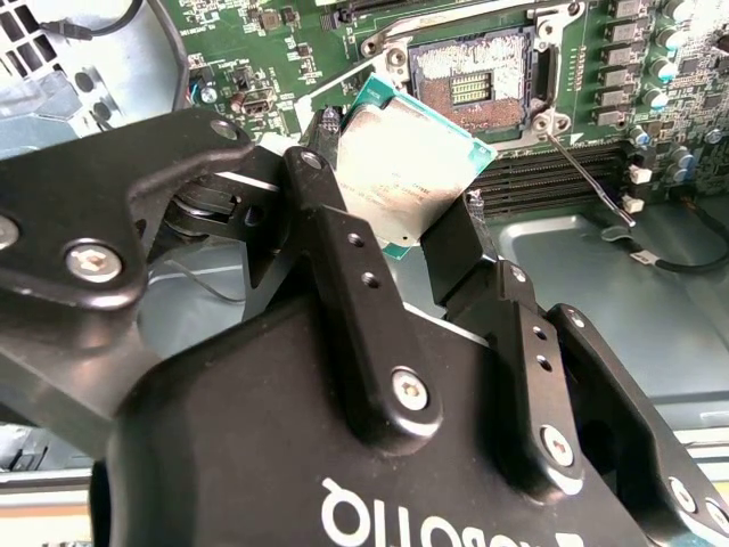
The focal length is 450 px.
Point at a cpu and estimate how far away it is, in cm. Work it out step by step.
Position in the image: (416, 141)
Edges: (345, 116), (447, 207)
Apparent span = sqrt((447 - 345)^2 + (207 - 116)^2) = 137 px
Physical span ≈ 4.5 cm
Distance from the camera = focal length * physical span / apparent span = 450 * 4.5 / 137 = 14.8 cm
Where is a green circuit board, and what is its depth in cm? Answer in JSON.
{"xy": [286, 47], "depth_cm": 21.7}
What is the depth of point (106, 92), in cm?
24.0
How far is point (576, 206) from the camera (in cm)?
27.6
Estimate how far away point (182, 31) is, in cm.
21.3
